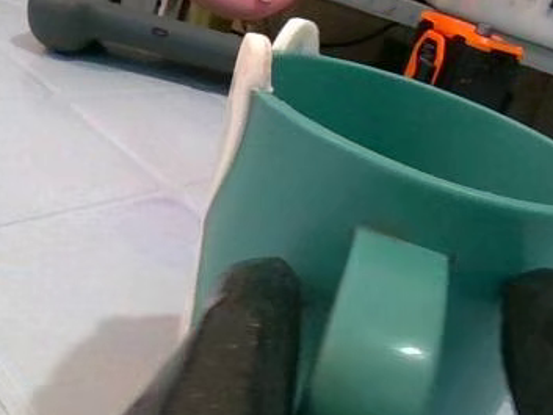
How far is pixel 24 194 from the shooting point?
0.804ft

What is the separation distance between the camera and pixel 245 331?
7.4cm

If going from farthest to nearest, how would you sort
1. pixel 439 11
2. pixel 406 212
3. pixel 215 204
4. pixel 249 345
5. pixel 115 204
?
1. pixel 439 11
2. pixel 115 204
3. pixel 215 204
4. pixel 406 212
5. pixel 249 345

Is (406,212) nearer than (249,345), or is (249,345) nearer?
(249,345)

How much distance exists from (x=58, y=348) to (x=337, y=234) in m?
0.10

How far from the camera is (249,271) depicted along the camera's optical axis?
0.310ft

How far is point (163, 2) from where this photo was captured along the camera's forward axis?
1.716ft

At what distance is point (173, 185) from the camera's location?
288 millimetres

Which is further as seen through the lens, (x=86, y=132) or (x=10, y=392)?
(x=86, y=132)

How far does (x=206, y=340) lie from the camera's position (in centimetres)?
7.2

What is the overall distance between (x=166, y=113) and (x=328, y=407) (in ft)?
1.03

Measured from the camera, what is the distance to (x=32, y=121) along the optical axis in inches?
12.26

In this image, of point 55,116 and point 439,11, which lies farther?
point 439,11

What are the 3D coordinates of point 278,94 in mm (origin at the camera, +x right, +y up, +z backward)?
(1, 29, -167)

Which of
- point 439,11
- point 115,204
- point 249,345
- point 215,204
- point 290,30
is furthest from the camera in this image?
point 439,11

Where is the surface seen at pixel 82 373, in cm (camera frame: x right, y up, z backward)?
(-5.0, -4.4, -16.8)

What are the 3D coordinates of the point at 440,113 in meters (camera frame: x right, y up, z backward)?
(0.049, 0.028, -0.186)

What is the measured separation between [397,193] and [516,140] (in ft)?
0.30

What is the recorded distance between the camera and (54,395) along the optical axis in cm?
15.9

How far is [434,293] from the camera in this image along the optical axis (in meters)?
0.09

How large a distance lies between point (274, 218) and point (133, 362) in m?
0.08

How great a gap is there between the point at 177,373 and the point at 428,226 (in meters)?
0.05

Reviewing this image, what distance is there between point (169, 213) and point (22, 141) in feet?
0.25
